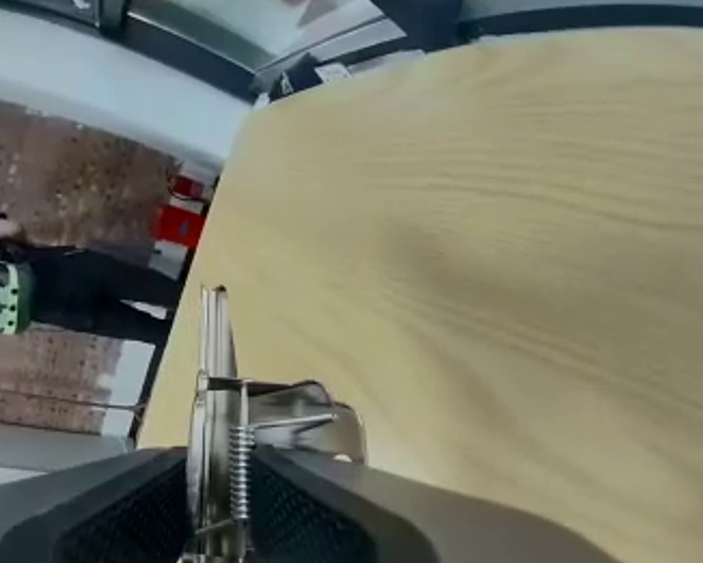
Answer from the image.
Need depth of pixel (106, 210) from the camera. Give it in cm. Around 191.4 cm.
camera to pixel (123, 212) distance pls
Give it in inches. It's 79.0 in away.
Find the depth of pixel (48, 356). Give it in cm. Roughly 189.0 cm.
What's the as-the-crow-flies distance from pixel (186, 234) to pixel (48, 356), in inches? Estimated: 73.5 in.
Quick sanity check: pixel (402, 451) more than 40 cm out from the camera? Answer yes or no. no
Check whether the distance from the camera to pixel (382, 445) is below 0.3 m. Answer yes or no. yes
